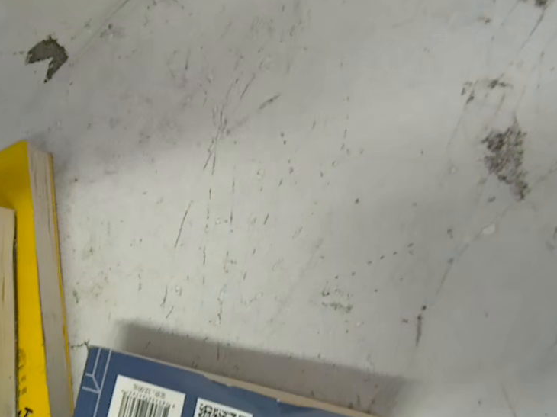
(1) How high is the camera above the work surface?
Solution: It's 20.6 cm up.
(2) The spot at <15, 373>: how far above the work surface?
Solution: It's 1.7 cm up.
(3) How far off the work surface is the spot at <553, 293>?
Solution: It's 0.0 cm up.
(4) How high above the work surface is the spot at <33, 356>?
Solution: Its height is 1.7 cm.
